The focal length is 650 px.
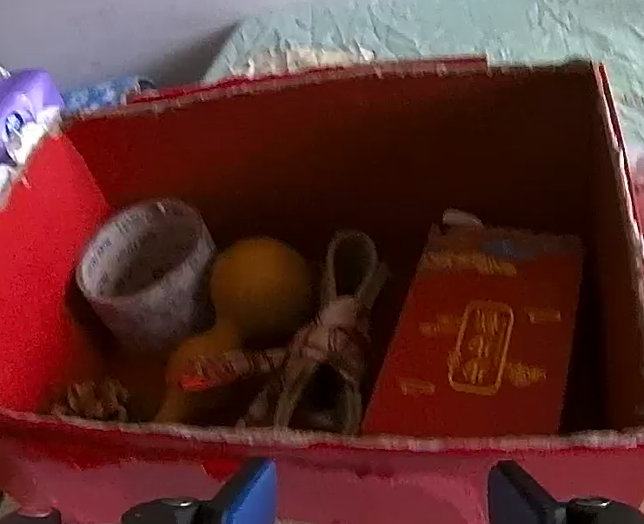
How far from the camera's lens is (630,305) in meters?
0.174

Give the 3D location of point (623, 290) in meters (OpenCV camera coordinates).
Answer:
(0.095, 0.008, 0.189)

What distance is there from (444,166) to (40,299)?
0.685ft

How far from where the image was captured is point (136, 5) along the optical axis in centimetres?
64.9

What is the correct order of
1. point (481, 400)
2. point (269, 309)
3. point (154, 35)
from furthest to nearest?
point (154, 35) → point (269, 309) → point (481, 400)

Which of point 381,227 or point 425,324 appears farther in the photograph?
point 381,227

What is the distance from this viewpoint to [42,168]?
309mm

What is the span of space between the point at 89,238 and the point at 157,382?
8.9 centimetres

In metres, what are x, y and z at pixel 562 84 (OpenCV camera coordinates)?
(0.099, -0.076, 0.253)

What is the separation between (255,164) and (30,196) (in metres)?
0.115

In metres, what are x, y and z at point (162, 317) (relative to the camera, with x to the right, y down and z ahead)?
(-0.080, 0.026, 0.316)

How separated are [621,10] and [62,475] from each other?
1.822 feet

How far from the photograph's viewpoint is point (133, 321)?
1.030ft

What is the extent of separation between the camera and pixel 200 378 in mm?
280

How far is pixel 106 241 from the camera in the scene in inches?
13.80

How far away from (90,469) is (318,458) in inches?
3.11

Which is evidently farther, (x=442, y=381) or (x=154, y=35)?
(x=154, y=35)

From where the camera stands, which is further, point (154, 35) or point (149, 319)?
point (154, 35)

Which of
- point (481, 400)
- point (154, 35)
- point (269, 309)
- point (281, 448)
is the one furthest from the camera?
point (154, 35)

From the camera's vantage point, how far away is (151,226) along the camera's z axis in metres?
0.364

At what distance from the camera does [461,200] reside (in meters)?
0.309

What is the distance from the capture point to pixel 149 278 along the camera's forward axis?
15.01 inches

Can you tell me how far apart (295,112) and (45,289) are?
152 millimetres
